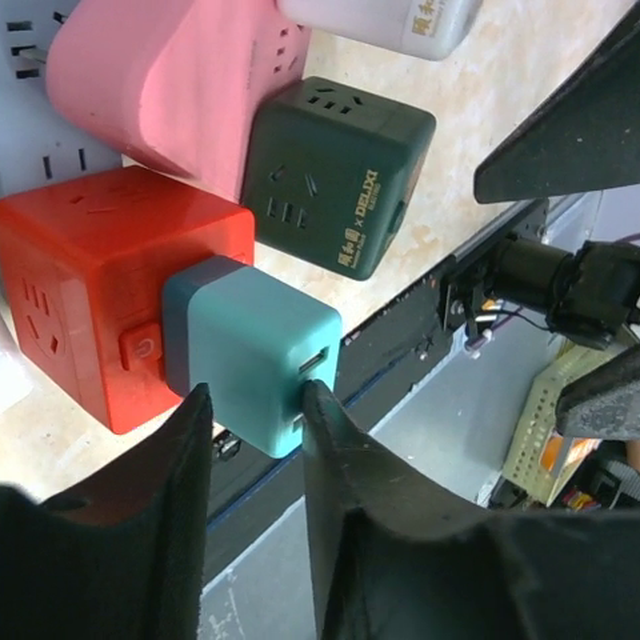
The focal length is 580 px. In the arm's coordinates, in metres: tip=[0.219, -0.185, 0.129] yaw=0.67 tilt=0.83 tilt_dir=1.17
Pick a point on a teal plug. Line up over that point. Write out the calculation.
Teal plug: pixel (251, 334)
Where the gripper would land: (258, 394)
Offset right in the image ~ -0.002 m
Offset up in the image ~ 0.018 m
Image right, in the arm's axes = (cos(yaw), sin(yaw)) = (cos(0.67), sin(0.67)) = (0.784, 0.621)
Image up, in the arm's axes = (-sin(yaw), cos(yaw)) = (-0.621, 0.784)
Move = offset right * image right + offset up * image up = -0.002 * (0.784, 0.621) + 0.018 * (-0.621, 0.784) = (-0.013, 0.013) m
Target = tip + move = (0.219, -0.185) + (-0.013, 0.013) = (0.206, -0.172) m
Distance to move = sqrt((-0.013)**2 + 0.013**2) = 0.018 m
Lined up before moving (within 0.02 m)? 0.018 < 0.02, so yes
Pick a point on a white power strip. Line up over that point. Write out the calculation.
White power strip: pixel (31, 152)
Where the gripper would land: (258, 394)
Offset right in the image ~ -0.010 m
Offset up in the image ~ 0.049 m
Image right, in the arm's axes = (cos(yaw), sin(yaw)) = (cos(0.67), sin(0.67)) = (0.784, 0.621)
Image up, in the arm's axes = (-sin(yaw), cos(yaw)) = (-0.621, 0.784)
Move = offset right * image right + offset up * image up = -0.010 * (0.784, 0.621) + 0.049 * (-0.621, 0.784) = (-0.038, 0.032) m
Target = tip + move = (0.219, -0.185) + (-0.038, 0.032) = (0.181, -0.153) m
Distance to move = sqrt((-0.038)**2 + 0.032**2) = 0.050 m
Lined up before moving (within 0.02 m)? 0.050 >= 0.02, so no
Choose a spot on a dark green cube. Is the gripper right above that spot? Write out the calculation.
Dark green cube: pixel (338, 139)
Where the gripper would land: (258, 394)
Offset right in the image ~ 0.075 m
Offset up in the image ~ 0.048 m
Image right, in the arm's axes = (cos(yaw), sin(yaw)) = (cos(0.67), sin(0.67)) = (0.784, 0.621)
Image up, in the arm's axes = (-sin(yaw), cos(yaw)) = (-0.621, 0.784)
Move = offset right * image right + offset up * image up = 0.075 * (0.784, 0.621) + 0.048 * (-0.621, 0.784) = (0.029, 0.084) m
Target = tip + move = (0.219, -0.185) + (0.029, 0.084) = (0.248, -0.101) m
Distance to move = sqrt(0.029**2 + 0.084**2) = 0.089 m
Lined up (within 0.02 m)? 0.089 >= 0.02, so no
